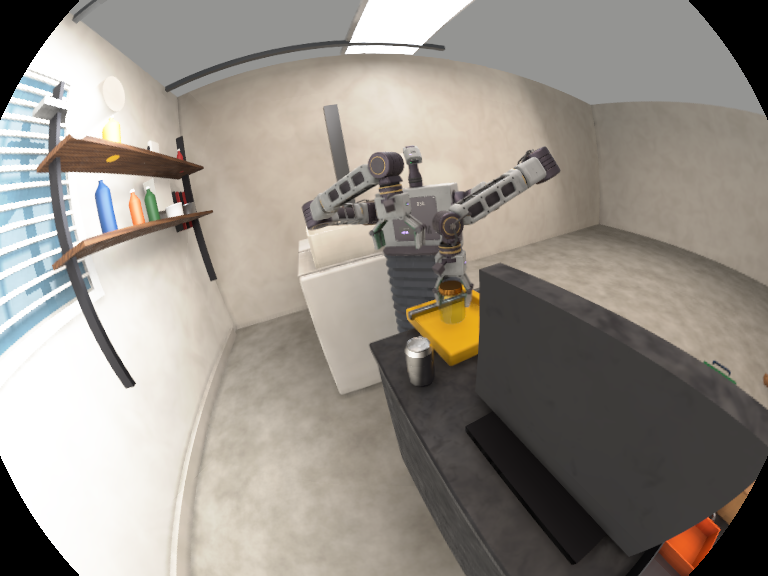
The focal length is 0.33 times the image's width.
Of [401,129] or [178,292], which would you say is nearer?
[178,292]

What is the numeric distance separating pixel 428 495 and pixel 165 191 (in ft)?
9.029

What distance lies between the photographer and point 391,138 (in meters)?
2.873

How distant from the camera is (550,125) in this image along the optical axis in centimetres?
352.8

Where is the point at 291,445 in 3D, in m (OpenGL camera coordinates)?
(-0.615, -1.047, -1.375)

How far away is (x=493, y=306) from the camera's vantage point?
0.386m

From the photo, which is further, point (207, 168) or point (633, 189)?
point (633, 189)

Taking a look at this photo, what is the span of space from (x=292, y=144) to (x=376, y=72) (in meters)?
1.498

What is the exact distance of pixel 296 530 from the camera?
82.1 centimetres

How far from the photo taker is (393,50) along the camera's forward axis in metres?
2.173

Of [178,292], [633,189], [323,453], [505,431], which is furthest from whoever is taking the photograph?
[633,189]

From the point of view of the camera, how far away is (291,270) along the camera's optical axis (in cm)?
306.0

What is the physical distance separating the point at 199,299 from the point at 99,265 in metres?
1.441

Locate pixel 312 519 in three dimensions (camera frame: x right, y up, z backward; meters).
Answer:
(-0.375, -1.215, -0.891)

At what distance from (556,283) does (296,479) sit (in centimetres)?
335.4

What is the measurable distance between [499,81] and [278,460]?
18.275 feet

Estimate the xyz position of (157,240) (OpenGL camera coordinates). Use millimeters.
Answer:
(-1969, 413, -1544)

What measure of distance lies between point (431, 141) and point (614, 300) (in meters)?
3.107

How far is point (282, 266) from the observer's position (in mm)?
3005

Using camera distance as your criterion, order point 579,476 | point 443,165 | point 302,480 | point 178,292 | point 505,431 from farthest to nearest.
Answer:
point 443,165
point 178,292
point 302,480
point 505,431
point 579,476

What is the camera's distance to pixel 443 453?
409mm

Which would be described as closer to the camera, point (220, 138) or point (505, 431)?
point (505, 431)

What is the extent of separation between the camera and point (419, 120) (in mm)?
2883
